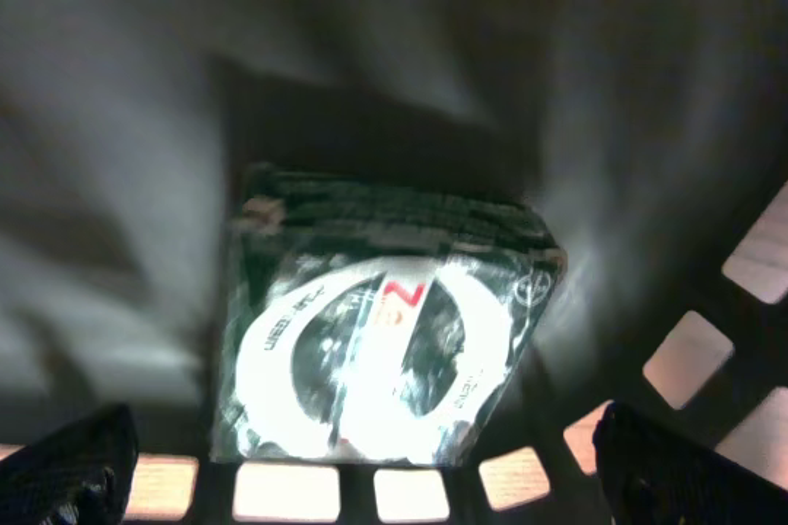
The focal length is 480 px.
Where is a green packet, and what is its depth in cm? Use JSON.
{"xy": [393, 279], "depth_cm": 8.6}
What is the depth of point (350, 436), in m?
0.105
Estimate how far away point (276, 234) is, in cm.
8.0
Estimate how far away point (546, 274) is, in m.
0.089
